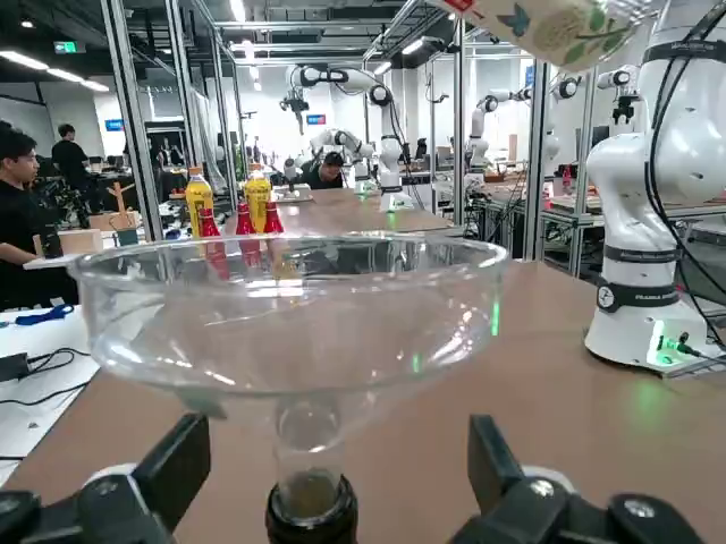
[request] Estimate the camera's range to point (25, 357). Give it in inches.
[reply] 34.5 inches
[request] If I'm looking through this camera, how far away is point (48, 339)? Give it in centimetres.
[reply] 103.3 centimetres
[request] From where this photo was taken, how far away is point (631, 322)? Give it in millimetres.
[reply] 749 millimetres
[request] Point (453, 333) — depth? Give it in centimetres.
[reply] 11.2 centimetres
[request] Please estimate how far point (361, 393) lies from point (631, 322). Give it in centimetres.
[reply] 79.2 centimetres
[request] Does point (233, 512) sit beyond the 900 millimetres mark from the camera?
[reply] no
